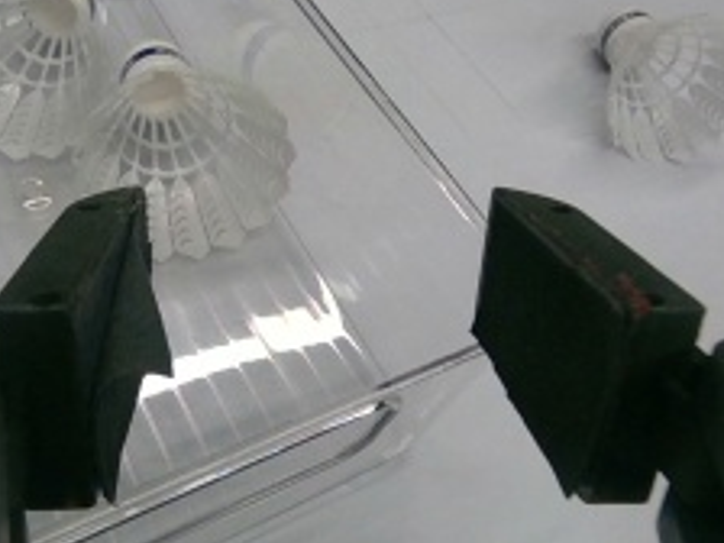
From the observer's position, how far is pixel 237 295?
223 millimetres

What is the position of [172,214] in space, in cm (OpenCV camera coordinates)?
(-6.3, -1.9, 22.6)

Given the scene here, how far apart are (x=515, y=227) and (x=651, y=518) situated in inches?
6.17

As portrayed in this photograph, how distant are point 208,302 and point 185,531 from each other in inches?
2.81

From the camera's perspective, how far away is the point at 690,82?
0.327 m

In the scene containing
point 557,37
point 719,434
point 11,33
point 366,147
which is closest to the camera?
point 719,434

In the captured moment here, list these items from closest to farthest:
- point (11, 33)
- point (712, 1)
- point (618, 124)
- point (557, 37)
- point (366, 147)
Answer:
point (11, 33)
point (366, 147)
point (618, 124)
point (557, 37)
point (712, 1)

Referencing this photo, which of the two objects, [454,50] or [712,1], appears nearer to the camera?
[454,50]

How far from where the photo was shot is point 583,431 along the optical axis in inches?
3.54

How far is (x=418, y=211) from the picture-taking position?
0.877 feet

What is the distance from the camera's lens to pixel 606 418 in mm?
87

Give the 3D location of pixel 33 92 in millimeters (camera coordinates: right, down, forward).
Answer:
(-117, -64, 240)

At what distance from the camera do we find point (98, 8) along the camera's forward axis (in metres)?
0.284

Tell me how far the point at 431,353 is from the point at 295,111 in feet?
0.374

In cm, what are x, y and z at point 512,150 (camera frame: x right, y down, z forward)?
(6.1, -5.0, 30.2)

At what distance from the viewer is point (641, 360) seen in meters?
0.084

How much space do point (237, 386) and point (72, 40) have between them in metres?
0.146

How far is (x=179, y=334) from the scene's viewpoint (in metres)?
0.209

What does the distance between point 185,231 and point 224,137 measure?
3.4 centimetres

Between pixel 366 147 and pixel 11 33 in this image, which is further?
pixel 366 147

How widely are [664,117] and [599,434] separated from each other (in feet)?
0.925

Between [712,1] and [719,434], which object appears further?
[712,1]

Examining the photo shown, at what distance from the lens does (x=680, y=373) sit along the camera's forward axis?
0.280 feet
